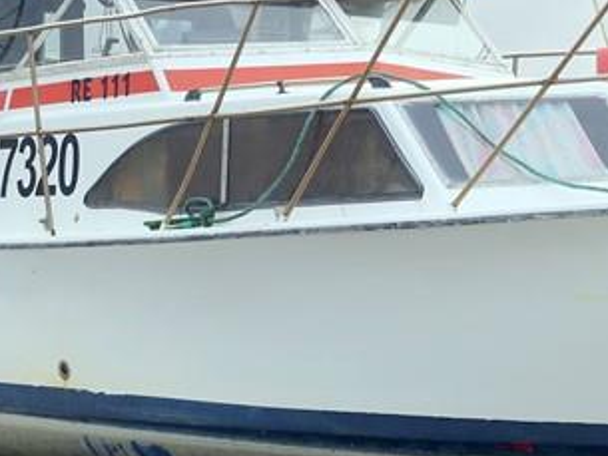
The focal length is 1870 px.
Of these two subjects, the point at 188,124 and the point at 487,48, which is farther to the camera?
the point at 487,48

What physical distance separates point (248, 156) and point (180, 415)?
1182 millimetres

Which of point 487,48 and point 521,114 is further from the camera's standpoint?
point 487,48

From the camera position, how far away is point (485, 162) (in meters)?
7.62

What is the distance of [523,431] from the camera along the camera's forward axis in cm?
734

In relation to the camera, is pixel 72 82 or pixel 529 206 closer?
pixel 529 206

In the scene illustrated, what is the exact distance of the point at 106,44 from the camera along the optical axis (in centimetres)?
939

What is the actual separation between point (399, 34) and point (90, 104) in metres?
1.74

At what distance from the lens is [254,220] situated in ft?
26.9

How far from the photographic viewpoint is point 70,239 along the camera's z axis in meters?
8.55

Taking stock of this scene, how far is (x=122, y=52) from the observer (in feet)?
30.4

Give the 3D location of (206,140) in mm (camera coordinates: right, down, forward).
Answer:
(-435, -392, 8320)

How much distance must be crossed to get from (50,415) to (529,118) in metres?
2.70

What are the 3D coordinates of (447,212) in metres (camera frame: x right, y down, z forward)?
(0.58, -0.06, 7.50)

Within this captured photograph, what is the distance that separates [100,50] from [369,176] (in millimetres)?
2078

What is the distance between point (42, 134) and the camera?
9026 millimetres

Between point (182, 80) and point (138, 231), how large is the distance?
957mm

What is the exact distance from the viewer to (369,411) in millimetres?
7674

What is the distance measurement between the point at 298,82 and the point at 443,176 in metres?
1.26

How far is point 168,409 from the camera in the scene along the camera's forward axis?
8.31 meters

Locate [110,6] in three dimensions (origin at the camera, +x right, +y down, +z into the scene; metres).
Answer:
(-0.99, -1.13, 9.52)
